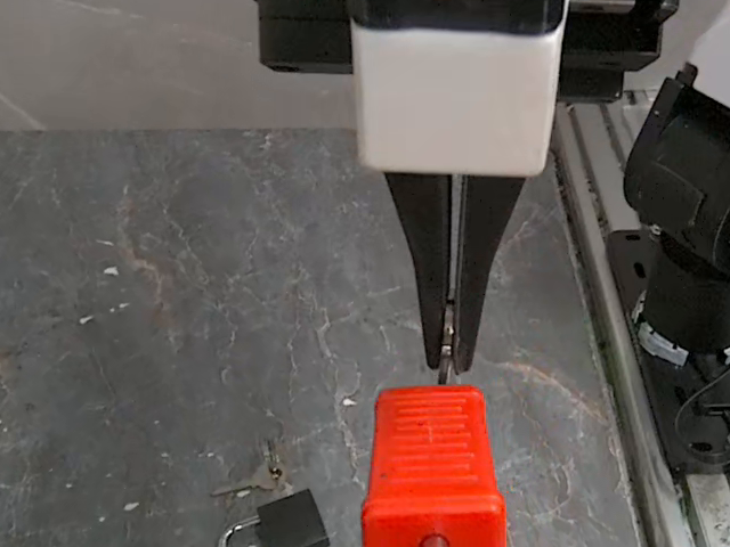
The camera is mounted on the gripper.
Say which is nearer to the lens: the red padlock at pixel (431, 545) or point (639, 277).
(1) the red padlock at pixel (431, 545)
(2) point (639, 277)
(1)

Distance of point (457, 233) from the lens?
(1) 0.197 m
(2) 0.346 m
(1)

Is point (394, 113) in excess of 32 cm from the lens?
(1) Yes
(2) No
(2)

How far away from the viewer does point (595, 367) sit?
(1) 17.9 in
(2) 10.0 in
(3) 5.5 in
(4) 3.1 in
(1)

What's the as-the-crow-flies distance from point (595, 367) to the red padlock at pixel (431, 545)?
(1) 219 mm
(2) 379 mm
(2)

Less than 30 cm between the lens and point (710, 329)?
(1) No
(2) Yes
(1)

